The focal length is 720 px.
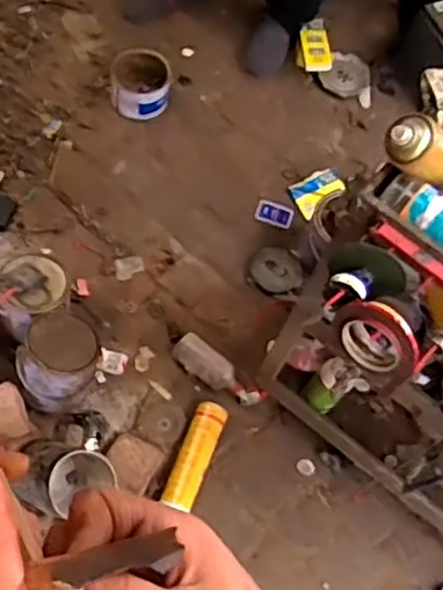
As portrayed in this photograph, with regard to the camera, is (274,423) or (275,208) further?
(275,208)

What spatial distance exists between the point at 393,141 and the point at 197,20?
1.272 metres

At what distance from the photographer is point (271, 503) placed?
5.018ft

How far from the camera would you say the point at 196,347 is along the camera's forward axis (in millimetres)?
1569

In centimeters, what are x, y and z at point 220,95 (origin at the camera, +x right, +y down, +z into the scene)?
(-0.9, -51.8, 197.8)

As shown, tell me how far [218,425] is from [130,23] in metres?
1.164

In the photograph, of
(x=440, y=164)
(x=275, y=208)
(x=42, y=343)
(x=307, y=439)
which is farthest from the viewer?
(x=275, y=208)

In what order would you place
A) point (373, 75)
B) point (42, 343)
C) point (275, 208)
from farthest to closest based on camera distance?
point (373, 75) > point (275, 208) > point (42, 343)

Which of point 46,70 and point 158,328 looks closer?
point 158,328

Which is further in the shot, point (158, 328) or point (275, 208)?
point (275, 208)

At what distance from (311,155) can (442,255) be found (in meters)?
0.999

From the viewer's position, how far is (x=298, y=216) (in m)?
1.816

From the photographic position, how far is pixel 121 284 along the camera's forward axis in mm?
1709

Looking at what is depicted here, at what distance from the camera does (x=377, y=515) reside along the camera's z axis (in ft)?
4.939

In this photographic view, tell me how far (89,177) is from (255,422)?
76.6 cm

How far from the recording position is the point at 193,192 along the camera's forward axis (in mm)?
1869

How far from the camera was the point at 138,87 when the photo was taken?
1926mm

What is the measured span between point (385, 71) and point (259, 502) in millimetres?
1205

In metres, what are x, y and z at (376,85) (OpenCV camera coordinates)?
(0.401, -0.548, 2.051)

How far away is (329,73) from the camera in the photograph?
2.054 metres

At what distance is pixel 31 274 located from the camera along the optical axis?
58.26 inches

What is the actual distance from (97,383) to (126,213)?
19.27 inches

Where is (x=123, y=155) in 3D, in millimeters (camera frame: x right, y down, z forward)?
(-259, -357, 1903)
